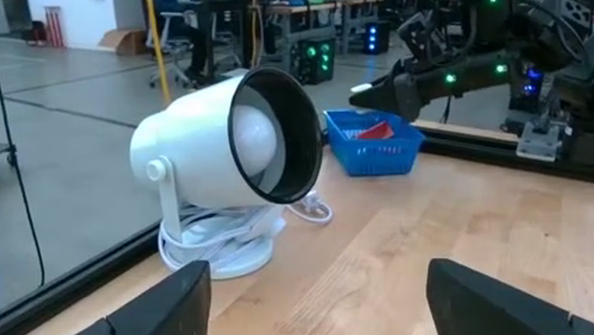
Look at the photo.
[request] For a two-finger grasp, how wide is the lamp at pixel (x=223, y=150)? Roughly is fine.
[reply] It measures about 14 centimetres.
[request] please estimate depth for the lamp at pixel (x=223, y=150)
Roughly is fine.
[reply] Approximately 32 centimetres.
